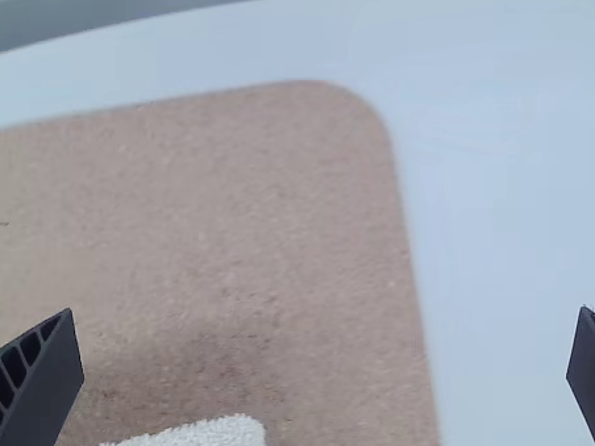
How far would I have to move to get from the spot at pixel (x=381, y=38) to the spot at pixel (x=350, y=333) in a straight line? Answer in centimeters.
roughly 14.9 cm
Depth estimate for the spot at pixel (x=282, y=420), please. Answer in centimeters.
Maybe 27.3 cm.
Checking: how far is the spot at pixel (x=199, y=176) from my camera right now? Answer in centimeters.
31.7 cm from the camera.
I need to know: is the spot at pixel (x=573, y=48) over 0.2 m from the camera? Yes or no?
Yes
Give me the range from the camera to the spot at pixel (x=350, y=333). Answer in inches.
11.2 in.
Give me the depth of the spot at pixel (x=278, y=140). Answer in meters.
Roughly 0.323 m from the viewpoint.
